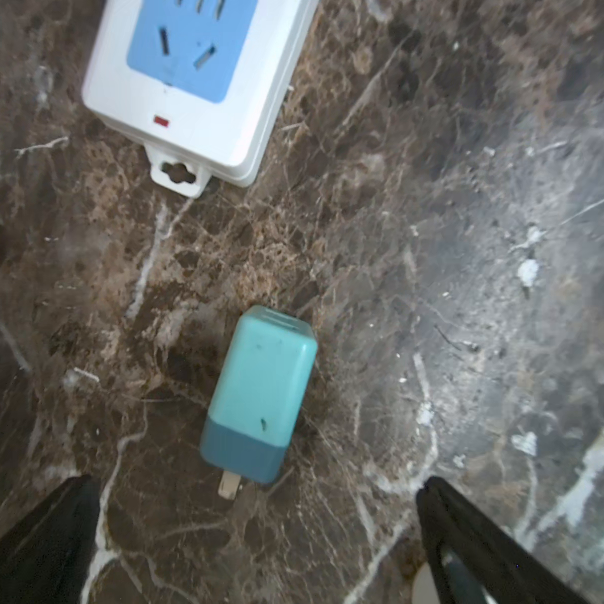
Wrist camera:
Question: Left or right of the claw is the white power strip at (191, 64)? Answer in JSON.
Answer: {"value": "left"}

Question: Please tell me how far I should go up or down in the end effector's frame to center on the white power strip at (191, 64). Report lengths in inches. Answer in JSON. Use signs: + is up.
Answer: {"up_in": 4.0}

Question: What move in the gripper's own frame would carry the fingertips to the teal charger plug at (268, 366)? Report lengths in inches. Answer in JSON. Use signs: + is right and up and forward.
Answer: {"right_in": 0.1, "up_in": 1.0, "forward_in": 0.8}

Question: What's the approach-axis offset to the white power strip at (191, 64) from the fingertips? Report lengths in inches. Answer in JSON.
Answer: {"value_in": 2.4}

